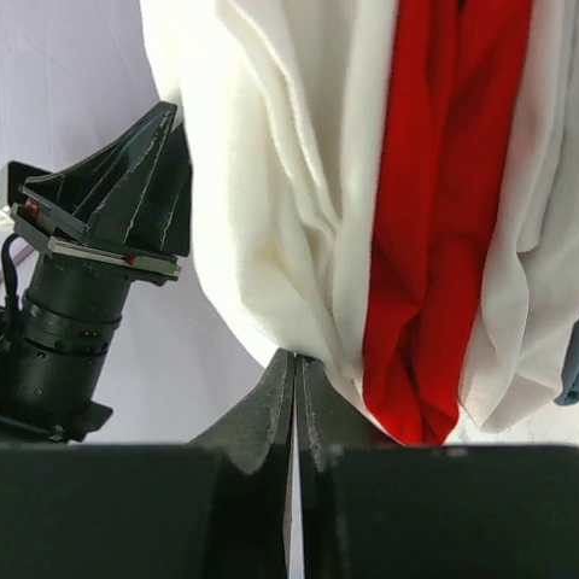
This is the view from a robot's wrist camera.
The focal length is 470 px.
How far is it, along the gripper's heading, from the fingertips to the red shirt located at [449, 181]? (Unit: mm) Around 15 mm.
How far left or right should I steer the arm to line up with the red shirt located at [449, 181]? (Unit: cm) Right 3.9 cm.
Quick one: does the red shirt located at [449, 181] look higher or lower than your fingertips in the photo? Higher.
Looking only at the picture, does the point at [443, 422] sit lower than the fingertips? Yes.
